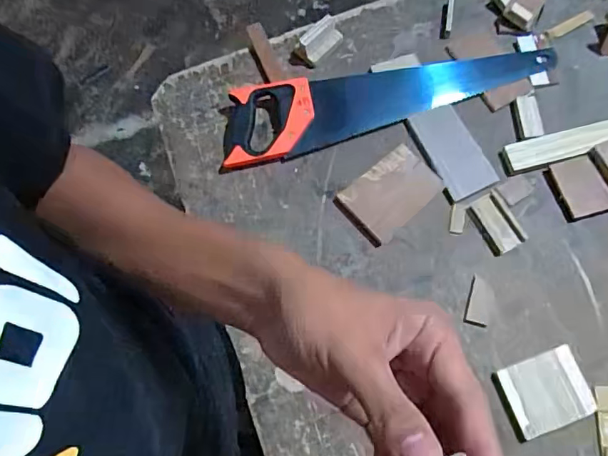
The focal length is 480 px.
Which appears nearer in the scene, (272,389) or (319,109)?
(272,389)

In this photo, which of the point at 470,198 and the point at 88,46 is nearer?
the point at 470,198

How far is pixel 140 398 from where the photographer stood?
33.2 centimetres

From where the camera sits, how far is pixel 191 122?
0.778 metres

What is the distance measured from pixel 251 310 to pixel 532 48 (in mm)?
686

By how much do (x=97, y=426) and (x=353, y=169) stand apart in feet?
1.654

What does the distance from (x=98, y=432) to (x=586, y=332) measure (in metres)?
0.582

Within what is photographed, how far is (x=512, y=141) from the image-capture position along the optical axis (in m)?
0.689

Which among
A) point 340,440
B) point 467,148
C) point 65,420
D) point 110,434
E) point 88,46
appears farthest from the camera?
point 88,46

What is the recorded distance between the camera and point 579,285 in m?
0.628

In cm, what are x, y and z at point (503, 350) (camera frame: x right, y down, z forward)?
(26.4, 15.9, 61.9)

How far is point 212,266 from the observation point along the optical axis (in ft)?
0.935

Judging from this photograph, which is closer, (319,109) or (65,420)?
(65,420)

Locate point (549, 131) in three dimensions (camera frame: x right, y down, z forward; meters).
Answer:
(0.369, -0.145, 0.683)

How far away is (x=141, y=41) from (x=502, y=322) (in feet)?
6.283

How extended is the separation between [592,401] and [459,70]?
49.9 cm

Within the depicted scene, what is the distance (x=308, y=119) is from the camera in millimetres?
705

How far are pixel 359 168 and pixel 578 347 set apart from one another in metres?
0.382

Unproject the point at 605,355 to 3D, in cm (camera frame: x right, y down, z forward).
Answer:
(39.2, 16.4, 59.9)

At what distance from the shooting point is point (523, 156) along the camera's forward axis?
0.674m

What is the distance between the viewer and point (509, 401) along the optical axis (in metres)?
0.600

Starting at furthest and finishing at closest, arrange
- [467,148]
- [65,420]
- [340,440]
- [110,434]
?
[467,148] > [340,440] > [110,434] > [65,420]

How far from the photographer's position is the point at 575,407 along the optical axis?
585 mm
